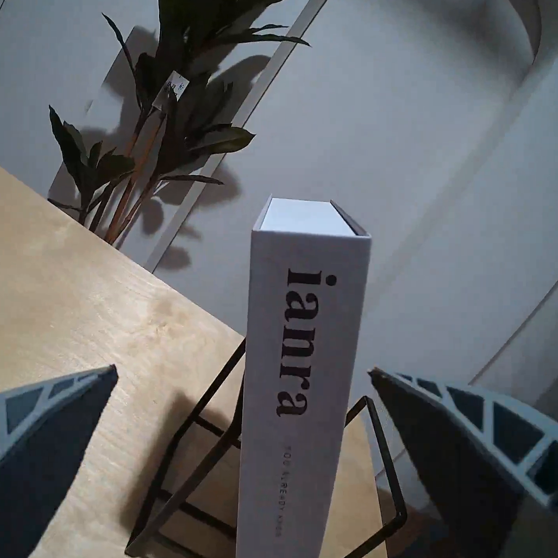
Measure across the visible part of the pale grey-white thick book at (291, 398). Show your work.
Physical span ≈ 4.5 cm
Opposite edges: (243, 396), (347, 402)
Span in the image = √((347 − 243)² + (402 − 396)²) = 104 px
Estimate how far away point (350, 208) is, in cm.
150.2
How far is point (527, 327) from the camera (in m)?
1.495
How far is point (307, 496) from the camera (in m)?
0.177
